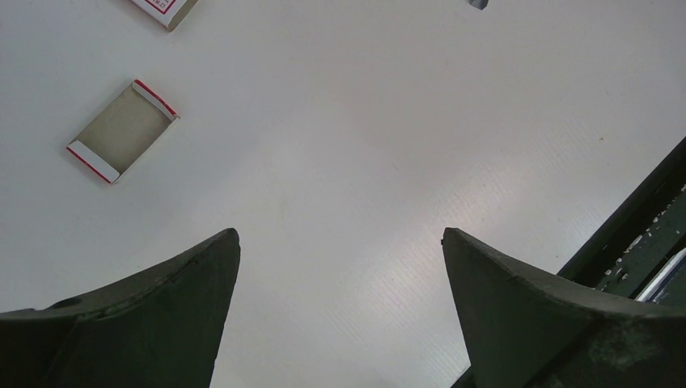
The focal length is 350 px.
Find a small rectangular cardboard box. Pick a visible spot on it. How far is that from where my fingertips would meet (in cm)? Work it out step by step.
Where the fingertips would meet: pixel (341, 237), depth ~ 14.9 cm
Small rectangular cardboard box: pixel (110, 145), depth ~ 25.1 cm
Ahead = object depth - fingertip depth = 25.1 - 14.9 = 10.2 cm
Right of the fingertips ~ -16.9 cm
Down from the fingertips ~ -5.5 cm
Straight-line distance = sqrt(ahead**2 + right**2 + down**2) = sqrt(10.2**2 + (-16.9)**2 + (-5.5)**2) = 20.5 cm
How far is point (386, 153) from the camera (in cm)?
30.0
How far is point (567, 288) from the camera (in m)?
0.084
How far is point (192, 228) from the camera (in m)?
0.266
